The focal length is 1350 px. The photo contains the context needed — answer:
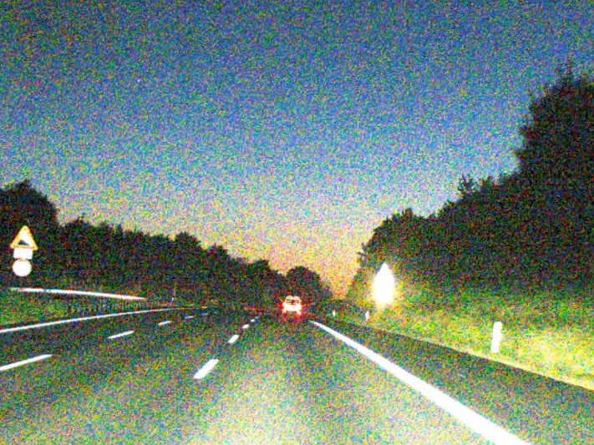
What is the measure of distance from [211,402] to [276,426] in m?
3.38

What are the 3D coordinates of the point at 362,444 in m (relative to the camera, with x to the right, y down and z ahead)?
(0.67, 2.16, 13.63)

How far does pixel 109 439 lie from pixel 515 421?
5278mm

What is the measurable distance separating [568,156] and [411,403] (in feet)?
137

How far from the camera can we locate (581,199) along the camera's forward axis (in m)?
47.1

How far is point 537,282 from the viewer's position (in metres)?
48.4

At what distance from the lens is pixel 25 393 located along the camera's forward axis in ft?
63.8

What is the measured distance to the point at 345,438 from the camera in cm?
1411

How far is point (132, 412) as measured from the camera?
55.9 ft

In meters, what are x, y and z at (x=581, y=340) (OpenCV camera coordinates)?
(6.47, 2.56, 30.46)

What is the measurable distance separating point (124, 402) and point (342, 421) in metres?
3.59

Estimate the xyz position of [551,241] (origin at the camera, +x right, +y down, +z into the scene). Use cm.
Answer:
(936, 67, 4940)

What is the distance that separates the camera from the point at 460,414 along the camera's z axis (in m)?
17.2

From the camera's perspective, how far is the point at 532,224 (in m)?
56.7

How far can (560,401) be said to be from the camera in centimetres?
1960

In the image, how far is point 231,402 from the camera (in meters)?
18.6
